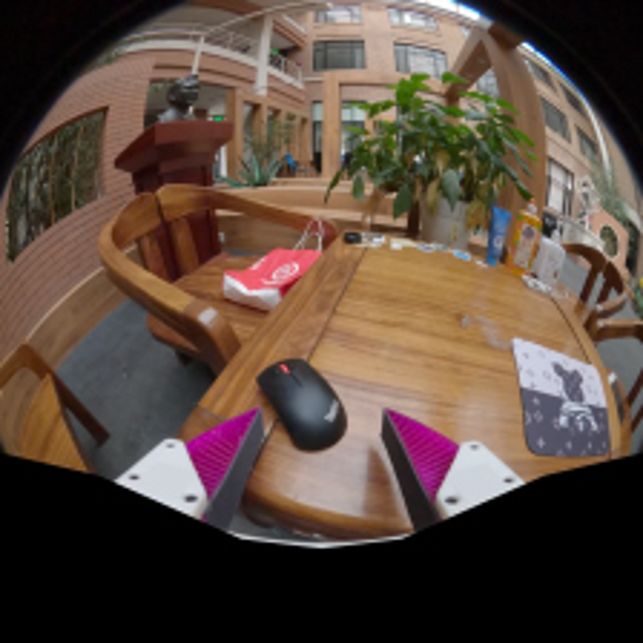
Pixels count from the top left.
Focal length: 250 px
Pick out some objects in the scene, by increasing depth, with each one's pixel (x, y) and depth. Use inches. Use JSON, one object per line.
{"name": "black computer mouse", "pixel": [314, 417], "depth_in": 7.7}
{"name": "wooden chair", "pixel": [210, 328], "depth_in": 14.4}
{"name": "blue tube", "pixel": [500, 219], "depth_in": 19.0}
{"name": "red paper bag", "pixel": [262, 285], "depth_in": 26.0}
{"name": "red wooden pedestal", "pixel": [165, 153], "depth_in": 34.9}

